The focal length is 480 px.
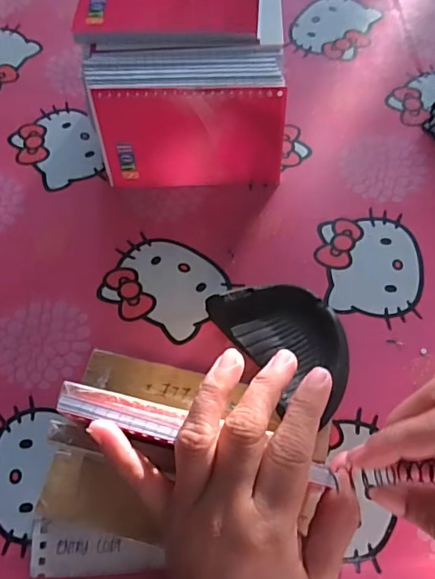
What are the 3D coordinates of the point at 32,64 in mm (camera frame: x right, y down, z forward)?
(-169, -206, 452)

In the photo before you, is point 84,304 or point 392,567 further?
point 84,304

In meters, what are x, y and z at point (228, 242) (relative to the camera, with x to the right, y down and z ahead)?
(0.008, -0.035, 0.364)

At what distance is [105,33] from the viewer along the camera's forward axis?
0.350 meters

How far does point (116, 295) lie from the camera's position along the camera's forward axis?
0.347 m

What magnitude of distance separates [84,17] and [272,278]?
0.228 meters

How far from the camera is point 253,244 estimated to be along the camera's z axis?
14.27 inches

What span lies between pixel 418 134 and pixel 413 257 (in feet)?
0.376

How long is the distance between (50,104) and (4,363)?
23.5 cm

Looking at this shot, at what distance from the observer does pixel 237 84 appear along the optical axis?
1.071ft

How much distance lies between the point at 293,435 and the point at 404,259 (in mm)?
200

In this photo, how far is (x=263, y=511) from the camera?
0.625 ft

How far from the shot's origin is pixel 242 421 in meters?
0.203

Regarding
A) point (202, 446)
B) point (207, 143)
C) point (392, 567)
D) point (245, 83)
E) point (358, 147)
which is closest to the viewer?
point (202, 446)

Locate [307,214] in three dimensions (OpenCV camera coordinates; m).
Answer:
(0.069, -0.057, 0.370)

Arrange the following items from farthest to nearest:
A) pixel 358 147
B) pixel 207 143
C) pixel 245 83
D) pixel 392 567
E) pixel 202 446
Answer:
pixel 358 147 > pixel 207 143 > pixel 245 83 > pixel 392 567 > pixel 202 446

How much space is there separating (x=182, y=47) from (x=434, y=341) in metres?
0.266

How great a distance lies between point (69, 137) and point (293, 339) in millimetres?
256

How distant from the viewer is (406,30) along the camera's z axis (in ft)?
1.479

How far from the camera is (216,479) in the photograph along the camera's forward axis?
7.83 inches

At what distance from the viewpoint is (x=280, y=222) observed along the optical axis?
0.370 metres

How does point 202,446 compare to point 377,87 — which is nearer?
point 202,446

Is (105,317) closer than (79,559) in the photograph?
No
